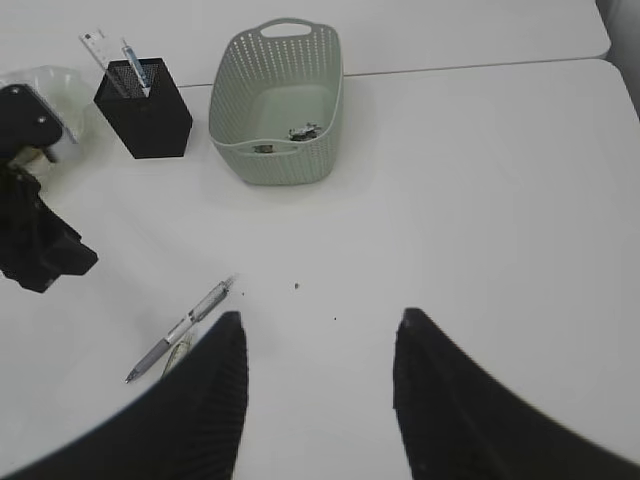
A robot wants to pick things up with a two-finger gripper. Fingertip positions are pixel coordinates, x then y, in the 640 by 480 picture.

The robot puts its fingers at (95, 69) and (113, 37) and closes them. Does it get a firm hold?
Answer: Yes

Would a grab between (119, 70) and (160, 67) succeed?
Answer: Yes

